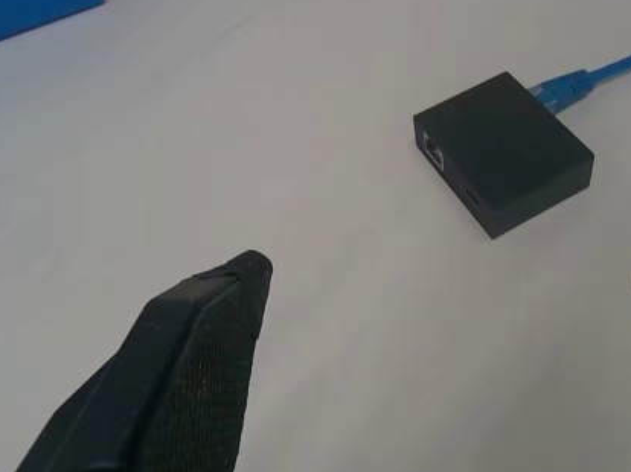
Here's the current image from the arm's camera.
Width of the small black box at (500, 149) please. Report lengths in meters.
Maybe 0.049 meters.
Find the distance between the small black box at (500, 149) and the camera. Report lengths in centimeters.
Roughly 23.3 centimeters from the viewpoint.
